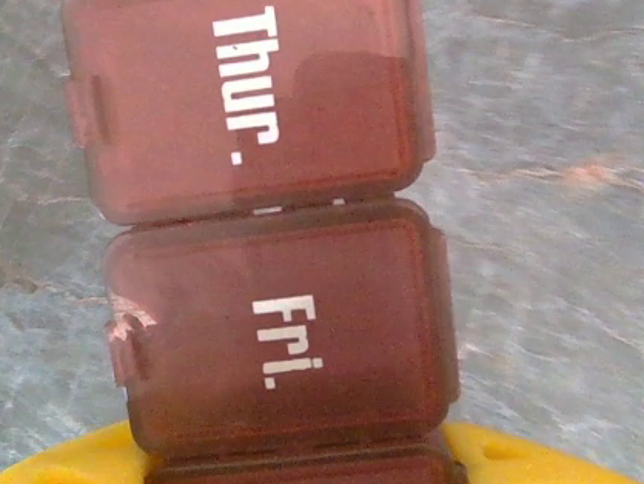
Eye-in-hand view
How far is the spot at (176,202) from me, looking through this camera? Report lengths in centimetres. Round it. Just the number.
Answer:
7
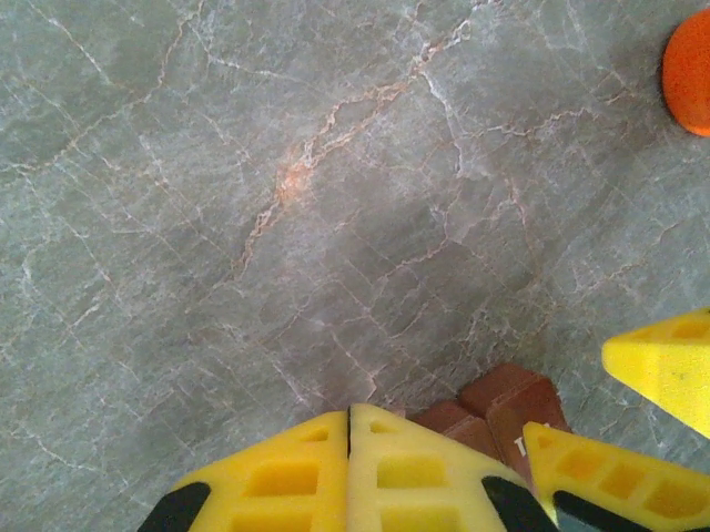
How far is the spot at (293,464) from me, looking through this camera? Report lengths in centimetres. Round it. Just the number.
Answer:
7
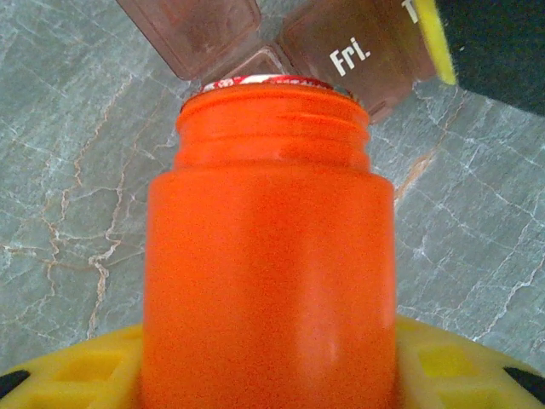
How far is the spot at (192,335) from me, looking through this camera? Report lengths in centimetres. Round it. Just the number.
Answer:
6
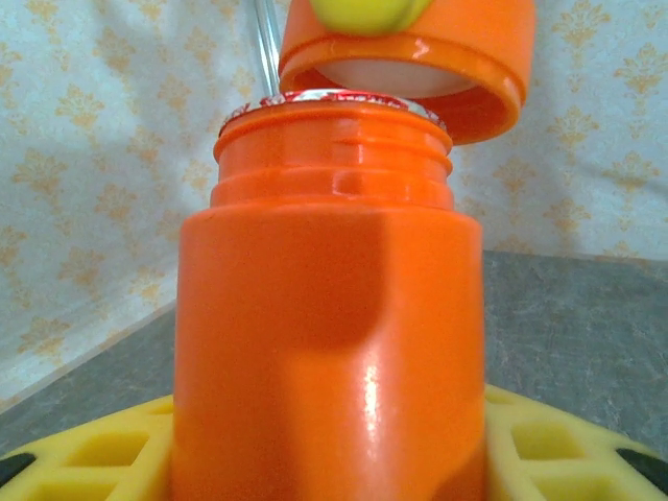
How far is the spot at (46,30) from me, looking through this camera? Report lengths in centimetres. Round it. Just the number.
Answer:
47
